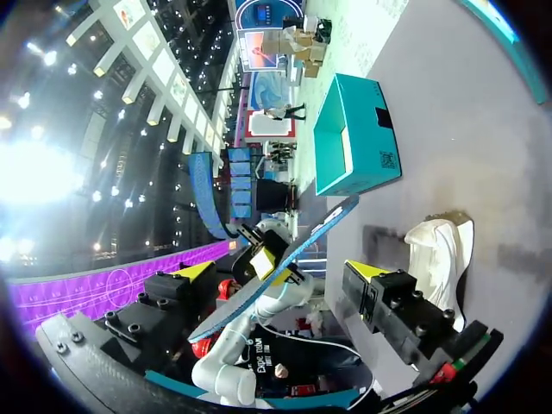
Question: What's the depth of the spot at pixel (172, 173) in this frame?
Answer: The spot at pixel (172, 173) sits about 659 cm away.

Question: nearer the camera? the spot at pixel (207, 134) or the spot at pixel (411, 197)
Answer: The spot at pixel (411, 197) is the nearer one.

Question: Is the spot at pixel (400, 285) out past 5 cm from the camera?
Answer: Yes

